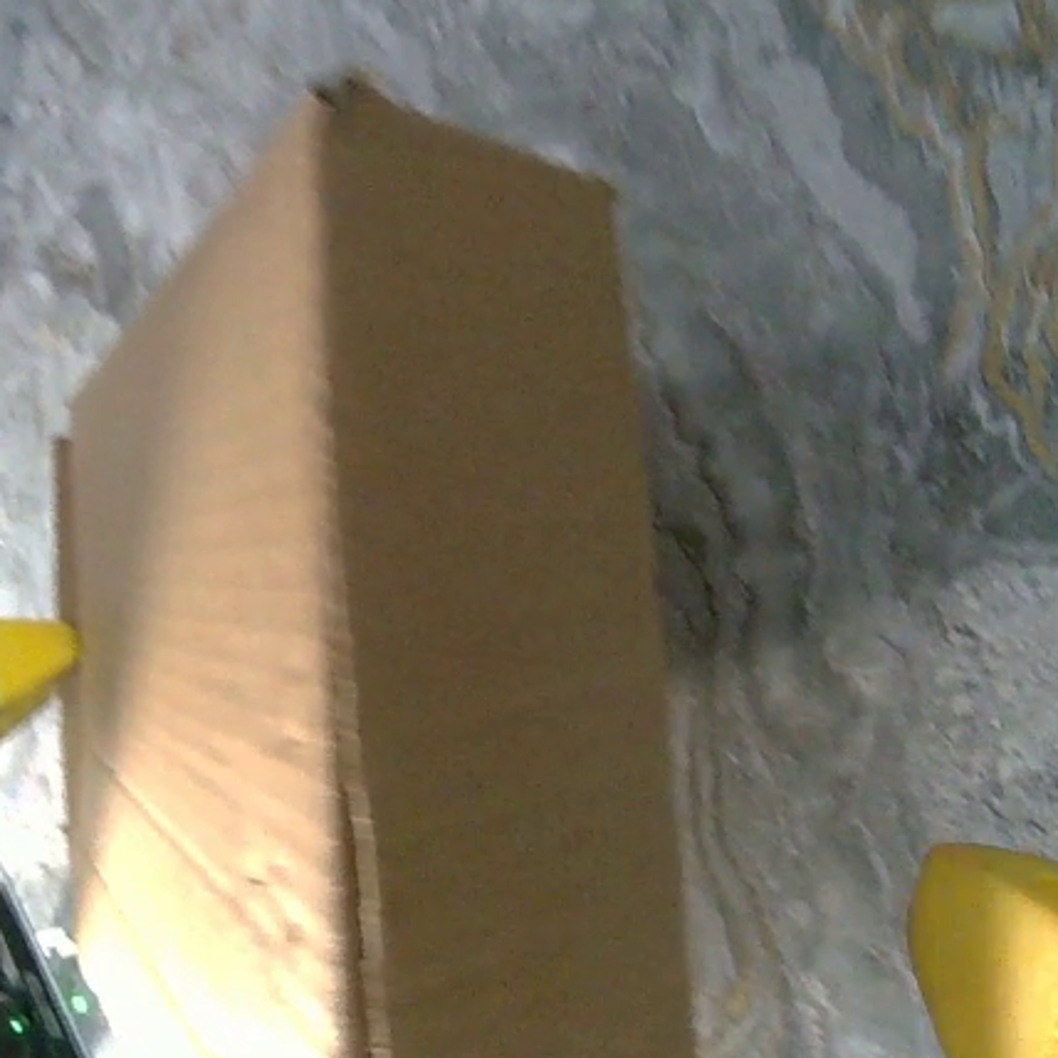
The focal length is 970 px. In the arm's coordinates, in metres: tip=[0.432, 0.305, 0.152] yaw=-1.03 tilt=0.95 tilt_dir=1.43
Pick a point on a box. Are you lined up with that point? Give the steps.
Box: at (372, 829)
Spot straight below the gripper: (947, 754)
Offset right in the picture ≈ -0.019 m
Offset up in the picture ≈ 0.003 m
Picture right, in the arm's axes = (cos(yaw), sin(yaw)) = (cos(-1.03), sin(-1.03)) = (0.515, -0.857)
Picture up, in the arm's axes = (-sin(yaw), cos(yaw)) = (0.857, 0.515)
Move = offset right × picture right + offset up × picture up = -0.019 × (0.515, -0.857) + 0.003 × (0.857, 0.515) = (-0.007, 0.018) m
Target = tip + move = (0.432, 0.305) + (-0.007, 0.018) = (0.425, 0.323) m
Length of the move = √((-0.007)² + 0.018²) = 0.019 m
Lined up (within 0.02 m)? 0.019 < 0.02, so yes
